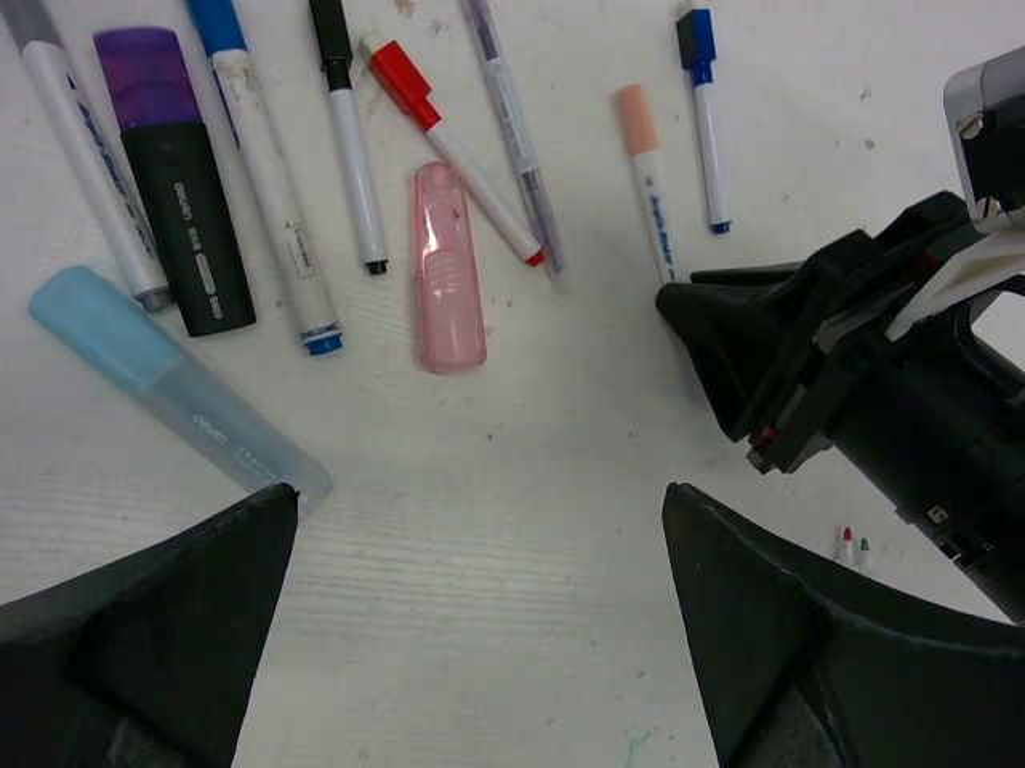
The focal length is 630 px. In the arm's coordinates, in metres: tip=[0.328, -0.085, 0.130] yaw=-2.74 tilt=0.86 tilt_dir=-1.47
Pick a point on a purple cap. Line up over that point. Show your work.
Purple cap: at (138, 74)
Going straight down, the gripper lands at: (403, 438)
Gap right in the image: about -0.092 m
Gap up in the image: about 0.128 m
Image right, in the arm's axes = (cos(yaw), sin(yaw)) = (cos(-2.74), sin(-2.74)) = (-0.920, -0.391)
Image up, in the arm's axes = (-sin(yaw), cos(yaw)) = (0.391, -0.920)
Move = gap right * image right + gap up * image up = -0.092 * (-0.920, -0.391) + 0.128 * (0.391, -0.920) = (0.135, -0.082) m
Target = tip + move = (0.328, -0.085) + (0.135, -0.082) = (0.463, -0.167) m
Length of the move = sqrt(0.135^2 + (-0.082)^2) = 0.158 m
Lined up already (within 0.02 m)? 0.158 >= 0.02, so no
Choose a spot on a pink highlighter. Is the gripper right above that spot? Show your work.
Pink highlighter: at (449, 271)
Going straight down, the gripper lands at: (403, 438)
Gap right in the image: about 0.016 m
Gap up in the image: about 0.068 m
Image right, in the arm's axes = (cos(yaw), sin(yaw)) = (cos(-2.74), sin(-2.74)) = (-0.920, -0.391)
Image up, in the arm's axes = (-sin(yaw), cos(yaw)) = (0.391, -0.920)
Move = gap right * image right + gap up * image up = 0.016 * (-0.920, -0.391) + 0.068 * (0.391, -0.920) = (0.012, -0.069) m
Target = tip + move = (0.328, -0.085) + (0.012, -0.069) = (0.340, -0.154) m
Length of the move = sqrt(0.012^2 + (-0.069)^2) = 0.070 m
Lined up (within 0.02 m)? 0.070 >= 0.02, so no
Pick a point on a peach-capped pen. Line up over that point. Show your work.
Peach-capped pen: at (649, 184)
Going straight down, the gripper lands at: (403, 438)
Gap right in the image: about 0.116 m
Gap up in the image: about 0.117 m
Image right, in the arm's axes = (cos(yaw), sin(yaw)) = (cos(-2.74), sin(-2.74)) = (-0.920, -0.391)
Image up, in the arm's axes = (-sin(yaw), cos(yaw)) = (0.391, -0.920)
Move = gap right * image right + gap up * image up = 0.116 * (-0.920, -0.391) + 0.117 * (0.391, -0.920) = (-0.061, -0.153) m
Target = tip + move = (0.328, -0.085) + (-0.061, -0.153) = (0.267, -0.238) m
Length of the move = sqrt((-0.061)^2 + (-0.153)^2) = 0.165 m
Lined up already (within 0.02 m)? 0.165 >= 0.02, so no
